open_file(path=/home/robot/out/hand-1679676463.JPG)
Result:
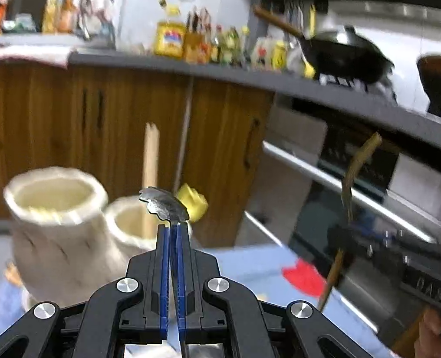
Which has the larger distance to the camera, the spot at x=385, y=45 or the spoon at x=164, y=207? spot at x=385, y=45
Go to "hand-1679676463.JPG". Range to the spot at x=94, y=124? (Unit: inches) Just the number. 36.3
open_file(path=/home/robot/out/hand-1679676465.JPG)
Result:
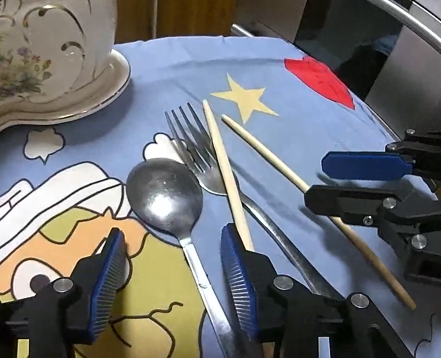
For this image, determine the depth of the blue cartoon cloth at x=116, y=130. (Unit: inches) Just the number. 6.5
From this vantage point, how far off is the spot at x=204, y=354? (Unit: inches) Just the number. 4.0
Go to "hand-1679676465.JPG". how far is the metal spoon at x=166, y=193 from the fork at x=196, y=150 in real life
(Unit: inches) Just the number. 1.5
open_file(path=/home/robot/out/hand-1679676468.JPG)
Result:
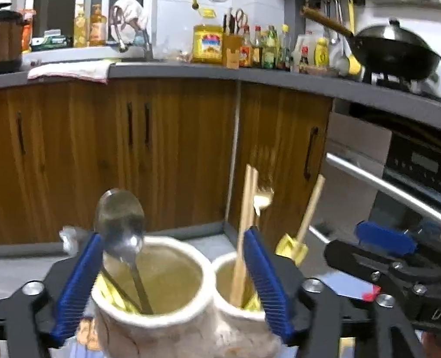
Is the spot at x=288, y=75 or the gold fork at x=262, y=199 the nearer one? gold fork at x=262, y=199
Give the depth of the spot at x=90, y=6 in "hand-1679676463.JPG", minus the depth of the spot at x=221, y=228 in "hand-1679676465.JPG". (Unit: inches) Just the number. 31.7
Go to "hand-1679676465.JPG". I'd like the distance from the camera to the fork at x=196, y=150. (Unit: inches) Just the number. 6.5
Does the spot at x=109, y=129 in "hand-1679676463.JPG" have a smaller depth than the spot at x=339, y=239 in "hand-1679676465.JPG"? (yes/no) No
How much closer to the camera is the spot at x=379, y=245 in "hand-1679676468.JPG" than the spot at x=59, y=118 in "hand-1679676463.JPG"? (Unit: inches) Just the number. 26.4
